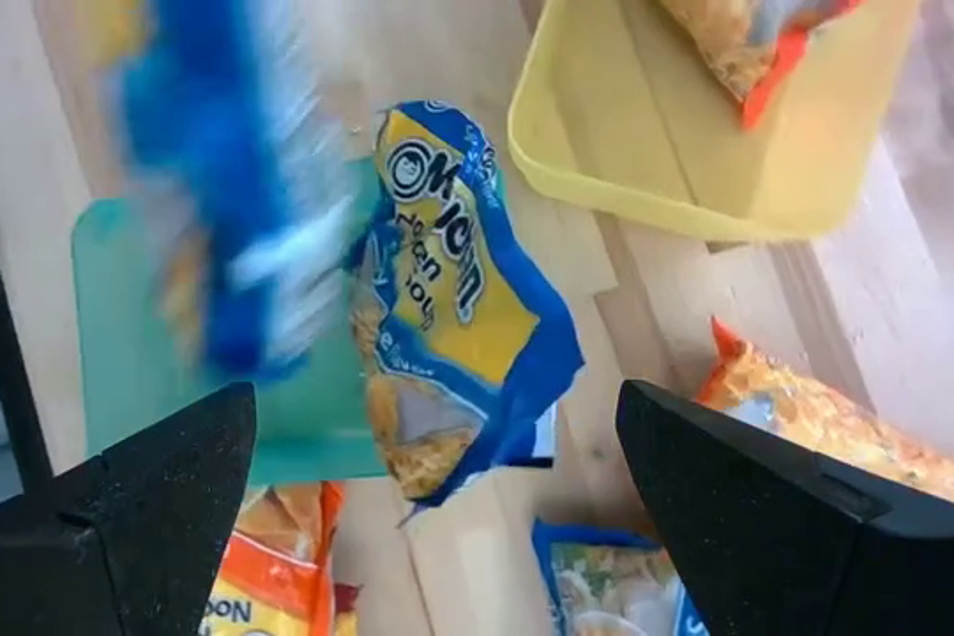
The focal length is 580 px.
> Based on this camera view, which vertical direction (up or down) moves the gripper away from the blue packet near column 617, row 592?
up
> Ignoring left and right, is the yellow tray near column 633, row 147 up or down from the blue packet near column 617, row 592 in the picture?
up
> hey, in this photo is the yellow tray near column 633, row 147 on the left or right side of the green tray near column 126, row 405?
right
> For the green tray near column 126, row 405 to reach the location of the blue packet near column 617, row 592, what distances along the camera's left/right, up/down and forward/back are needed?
240 millimeters to the right / 69 millimeters down / 69 millimeters back
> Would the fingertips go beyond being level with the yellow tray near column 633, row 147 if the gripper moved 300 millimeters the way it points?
yep
